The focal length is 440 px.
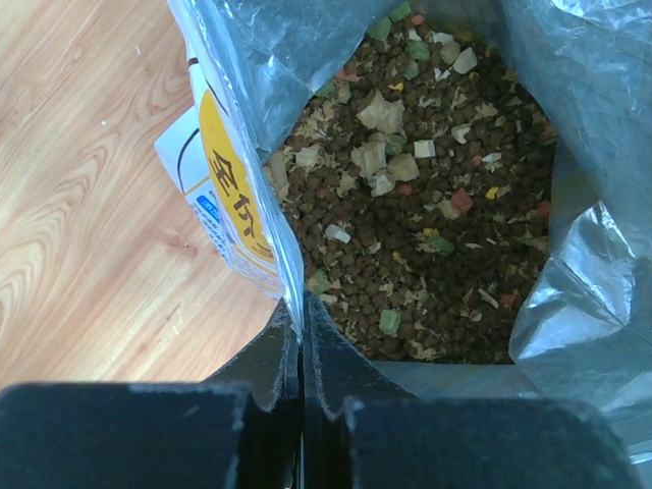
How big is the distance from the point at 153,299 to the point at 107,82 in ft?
0.602

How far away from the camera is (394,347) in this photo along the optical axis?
30.8 cm

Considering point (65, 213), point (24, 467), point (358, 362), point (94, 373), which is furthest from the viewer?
point (94, 373)

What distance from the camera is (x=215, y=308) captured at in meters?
0.387

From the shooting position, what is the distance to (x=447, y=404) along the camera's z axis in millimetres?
34

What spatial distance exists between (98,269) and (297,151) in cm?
21.4

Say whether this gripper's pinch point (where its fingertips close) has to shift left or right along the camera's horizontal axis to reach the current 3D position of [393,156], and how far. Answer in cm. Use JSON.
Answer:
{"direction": "right", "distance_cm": 5.3}

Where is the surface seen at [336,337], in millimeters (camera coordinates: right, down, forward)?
(2, 22, 103)

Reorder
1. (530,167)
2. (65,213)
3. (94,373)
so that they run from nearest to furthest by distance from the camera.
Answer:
(530,167)
(65,213)
(94,373)

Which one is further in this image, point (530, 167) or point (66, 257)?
point (66, 257)

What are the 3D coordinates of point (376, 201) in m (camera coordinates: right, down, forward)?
(0.033, -0.029, 0.298)

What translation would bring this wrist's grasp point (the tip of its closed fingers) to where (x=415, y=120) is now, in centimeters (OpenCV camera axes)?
(6.6, -9.9, 14.0)

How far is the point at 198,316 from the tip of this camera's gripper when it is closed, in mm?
264

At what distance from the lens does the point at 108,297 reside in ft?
1.239

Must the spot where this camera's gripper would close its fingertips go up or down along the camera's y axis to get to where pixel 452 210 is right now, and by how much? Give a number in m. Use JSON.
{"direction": "up", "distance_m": 0.042}

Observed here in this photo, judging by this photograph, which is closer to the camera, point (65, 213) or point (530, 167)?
point (530, 167)

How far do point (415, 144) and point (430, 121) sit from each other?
17 mm

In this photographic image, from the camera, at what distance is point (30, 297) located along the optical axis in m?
0.372

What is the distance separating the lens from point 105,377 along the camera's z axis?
392 mm

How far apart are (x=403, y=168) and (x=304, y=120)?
72 millimetres

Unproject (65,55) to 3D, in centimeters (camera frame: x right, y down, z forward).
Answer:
(-20.6, -15.0, 33.7)

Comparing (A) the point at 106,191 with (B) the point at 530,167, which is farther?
(A) the point at 106,191

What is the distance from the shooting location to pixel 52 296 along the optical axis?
1.225 feet

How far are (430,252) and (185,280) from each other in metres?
0.210

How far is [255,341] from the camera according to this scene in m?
0.099

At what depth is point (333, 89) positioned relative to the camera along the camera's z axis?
0.918ft

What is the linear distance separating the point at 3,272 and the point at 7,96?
0.148 m
